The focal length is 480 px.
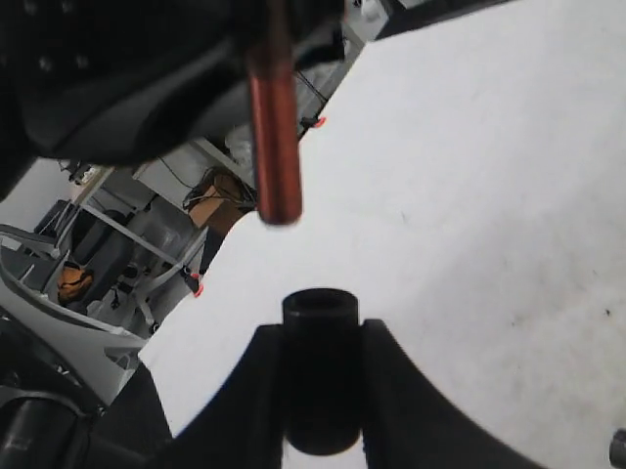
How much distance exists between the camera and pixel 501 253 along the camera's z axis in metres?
0.35

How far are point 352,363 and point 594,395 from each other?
21.2 centimetres

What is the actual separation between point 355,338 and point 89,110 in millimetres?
84

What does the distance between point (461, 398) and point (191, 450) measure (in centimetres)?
27.1

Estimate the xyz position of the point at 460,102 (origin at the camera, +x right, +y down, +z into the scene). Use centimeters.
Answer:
(15.1, -11.7, 50.3)

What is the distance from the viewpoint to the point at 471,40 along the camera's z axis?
0.56 meters

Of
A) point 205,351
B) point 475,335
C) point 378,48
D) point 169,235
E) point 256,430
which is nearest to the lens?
point 256,430

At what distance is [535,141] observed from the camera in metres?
0.40

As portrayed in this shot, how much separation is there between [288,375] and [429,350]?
25.7 centimetres

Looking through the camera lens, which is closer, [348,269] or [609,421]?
[609,421]

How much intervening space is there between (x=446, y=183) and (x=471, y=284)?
0.12 m

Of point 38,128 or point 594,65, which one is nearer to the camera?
point 38,128

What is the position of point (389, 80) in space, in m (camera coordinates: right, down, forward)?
(0.101, -0.180, 0.647)

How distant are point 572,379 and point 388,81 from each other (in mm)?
469

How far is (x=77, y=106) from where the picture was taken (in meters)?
0.12

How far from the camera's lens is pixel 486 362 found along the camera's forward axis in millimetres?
306

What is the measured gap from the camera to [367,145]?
0.58 m

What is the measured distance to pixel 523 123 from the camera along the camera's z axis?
41.9 centimetres

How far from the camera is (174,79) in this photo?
0.12 m

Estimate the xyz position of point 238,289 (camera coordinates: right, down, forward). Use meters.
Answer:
(-0.093, 0.092, 0.581)

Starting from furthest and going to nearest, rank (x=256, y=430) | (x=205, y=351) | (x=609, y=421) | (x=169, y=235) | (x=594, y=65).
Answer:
(x=169, y=235)
(x=205, y=351)
(x=594, y=65)
(x=609, y=421)
(x=256, y=430)

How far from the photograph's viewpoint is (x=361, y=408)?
10.8 centimetres

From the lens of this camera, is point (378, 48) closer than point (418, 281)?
No
